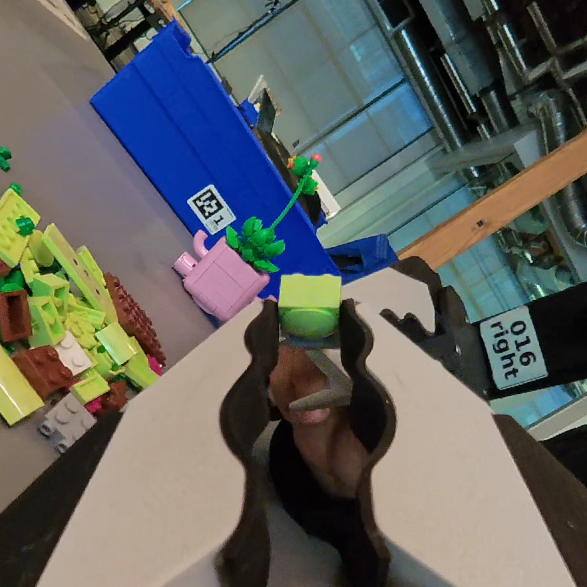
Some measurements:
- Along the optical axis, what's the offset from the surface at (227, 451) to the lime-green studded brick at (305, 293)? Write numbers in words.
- Six centimetres.
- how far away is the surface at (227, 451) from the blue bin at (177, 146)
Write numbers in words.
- Forty-seven centimetres.
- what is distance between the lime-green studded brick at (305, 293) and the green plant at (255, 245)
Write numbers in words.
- Twenty-six centimetres.
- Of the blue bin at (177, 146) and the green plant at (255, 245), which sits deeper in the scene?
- The blue bin.
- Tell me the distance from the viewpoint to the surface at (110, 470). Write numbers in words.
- Eight centimetres.
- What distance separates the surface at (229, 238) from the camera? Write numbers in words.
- Forty centimetres.
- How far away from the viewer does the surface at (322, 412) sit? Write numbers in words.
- Twenty-seven centimetres.
